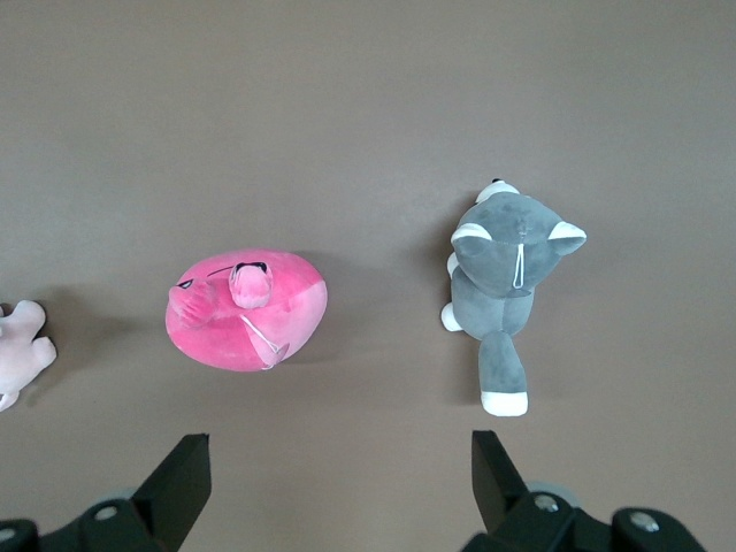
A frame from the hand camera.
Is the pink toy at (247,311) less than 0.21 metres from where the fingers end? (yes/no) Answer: No.
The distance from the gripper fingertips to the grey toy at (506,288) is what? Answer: 0.353 metres.
